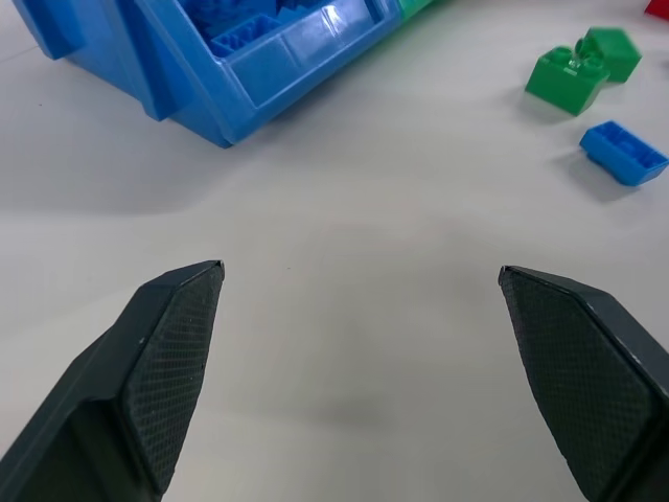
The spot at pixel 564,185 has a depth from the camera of 17.6 cm.
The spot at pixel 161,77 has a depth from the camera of 18.2 cm.
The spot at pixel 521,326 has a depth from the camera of 9.1 cm.
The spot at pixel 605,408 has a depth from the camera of 6.4 cm.
